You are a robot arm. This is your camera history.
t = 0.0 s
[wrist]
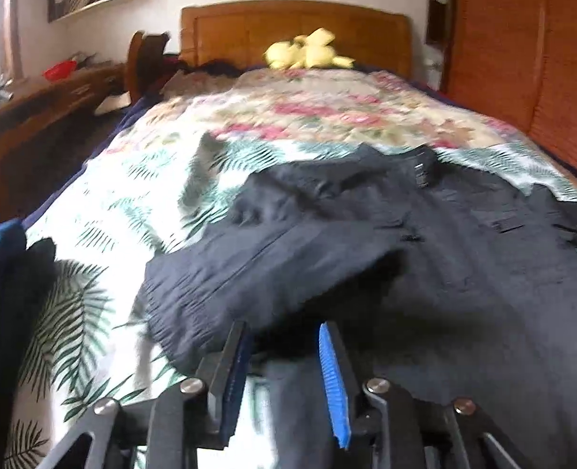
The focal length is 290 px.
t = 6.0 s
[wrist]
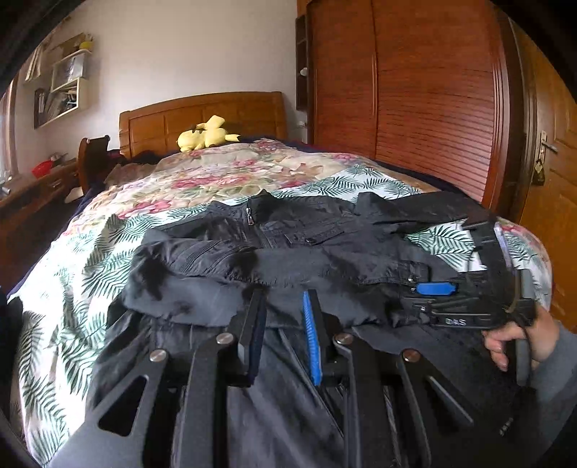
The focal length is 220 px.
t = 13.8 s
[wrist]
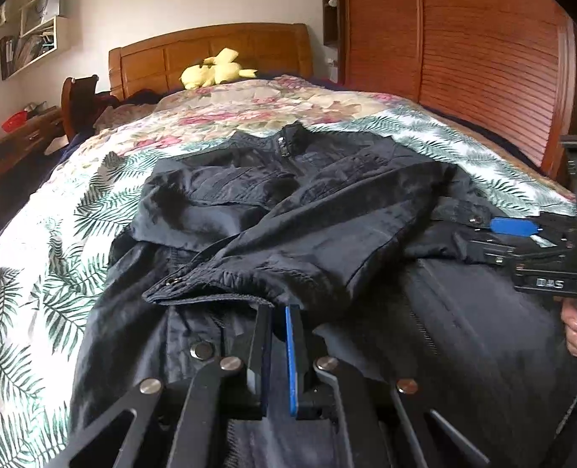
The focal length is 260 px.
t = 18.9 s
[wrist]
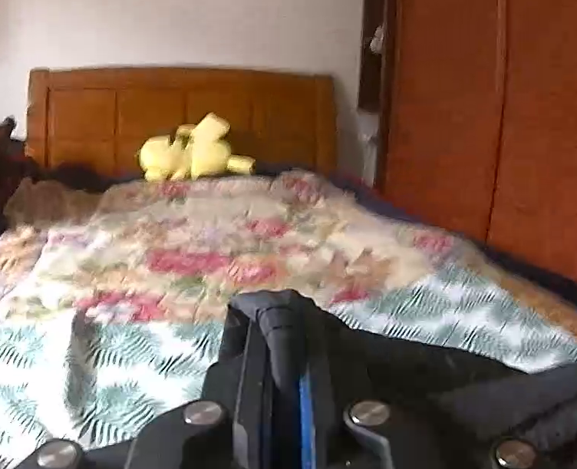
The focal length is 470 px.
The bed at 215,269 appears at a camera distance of 121.3 centimetres.
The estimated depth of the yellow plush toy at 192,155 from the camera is 190.4 centimetres.
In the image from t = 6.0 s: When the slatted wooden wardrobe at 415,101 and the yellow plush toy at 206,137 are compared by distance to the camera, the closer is the slatted wooden wardrobe.
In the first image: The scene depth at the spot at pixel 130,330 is 21.3 centimetres.
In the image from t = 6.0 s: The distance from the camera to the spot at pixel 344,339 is 7.8 centimetres.
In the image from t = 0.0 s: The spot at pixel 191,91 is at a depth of 116.3 centimetres.
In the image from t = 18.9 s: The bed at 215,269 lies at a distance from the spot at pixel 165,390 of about 54.1 centimetres.
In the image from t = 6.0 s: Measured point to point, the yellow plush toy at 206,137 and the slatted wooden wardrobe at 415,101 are 137.5 centimetres apart.
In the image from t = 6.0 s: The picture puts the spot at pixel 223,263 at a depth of 32.5 centimetres.
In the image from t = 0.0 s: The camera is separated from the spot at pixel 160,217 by 35.7 centimetres.
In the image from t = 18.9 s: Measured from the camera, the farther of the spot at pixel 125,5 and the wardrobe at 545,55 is the spot at pixel 125,5.
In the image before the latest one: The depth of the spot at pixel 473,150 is 48.6 centimetres.
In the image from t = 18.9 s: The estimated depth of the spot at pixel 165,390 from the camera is 69.4 centimetres.
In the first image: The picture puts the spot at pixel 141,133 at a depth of 71.4 centimetres.
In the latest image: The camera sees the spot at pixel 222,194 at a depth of 179.8 centimetres.
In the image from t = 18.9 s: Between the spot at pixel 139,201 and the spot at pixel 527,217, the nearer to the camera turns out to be the spot at pixel 527,217.
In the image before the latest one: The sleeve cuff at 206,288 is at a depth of 15.6 centimetres.
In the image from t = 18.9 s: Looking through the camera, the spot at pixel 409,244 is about 126.6 centimetres away.
